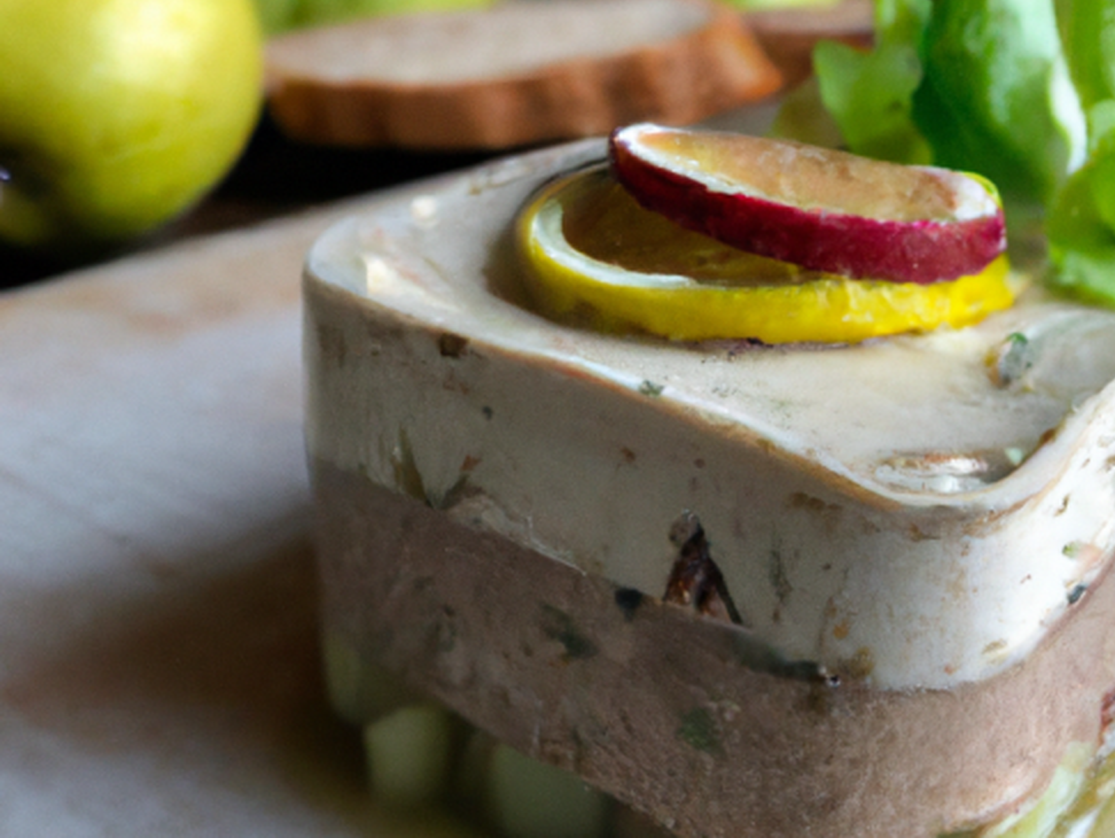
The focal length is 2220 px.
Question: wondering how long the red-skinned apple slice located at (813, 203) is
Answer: Around 4.5 cm.

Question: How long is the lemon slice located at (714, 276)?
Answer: Around 5.6 cm.

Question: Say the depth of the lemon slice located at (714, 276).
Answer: Around 25.0 cm.

